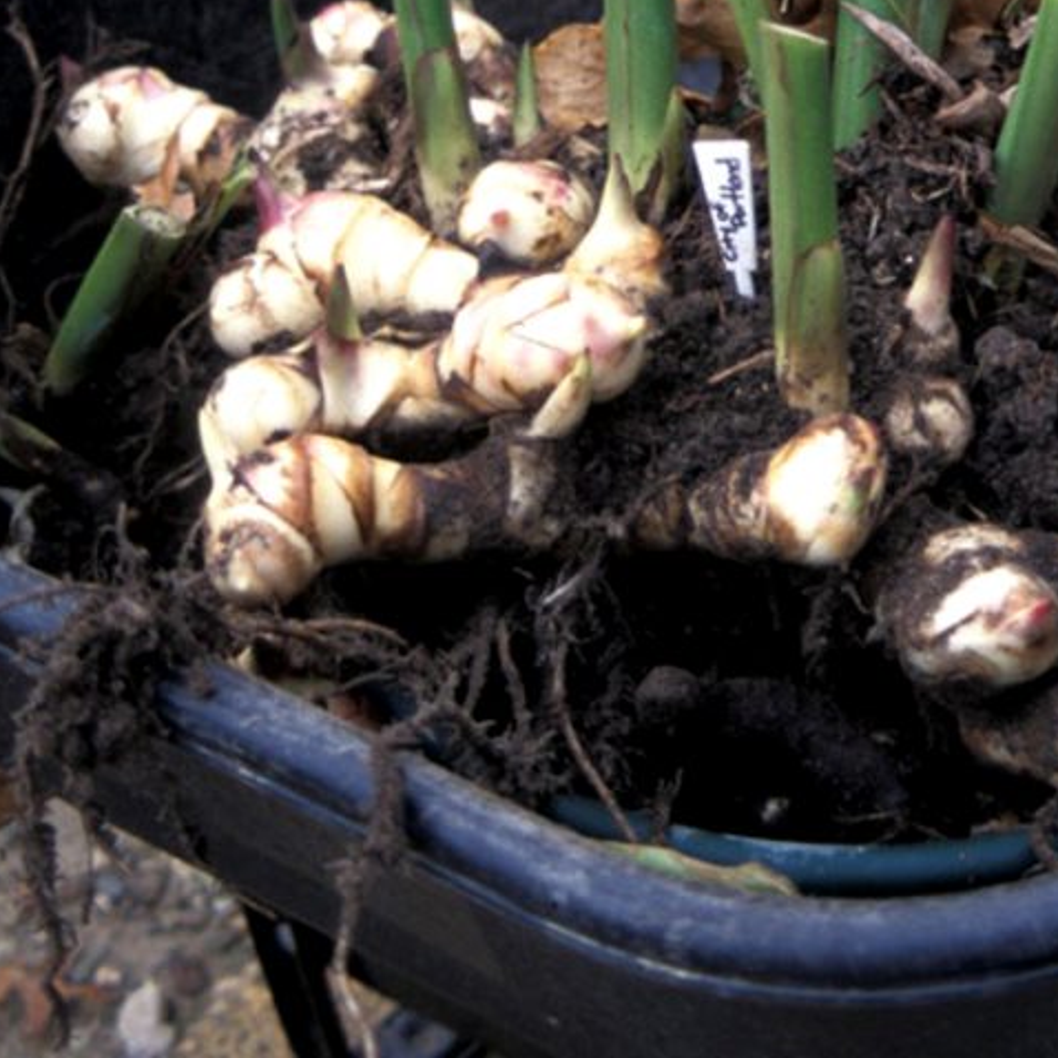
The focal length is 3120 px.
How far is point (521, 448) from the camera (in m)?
1.203
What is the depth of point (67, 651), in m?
1.095
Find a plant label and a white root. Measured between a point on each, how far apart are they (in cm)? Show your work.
Plant label: at (731, 204), depth ≈ 125.5 cm
White root: at (381, 505), depth ≈ 118.0 cm
Gap across the image ≈ 17.6 cm
Depth gap = 125.5 − 118.0 = 7.5 cm
Distance = √(gap across the image² + depth gap²) = √(17.6² + 7.5²) = 19.1 cm
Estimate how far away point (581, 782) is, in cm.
119.7
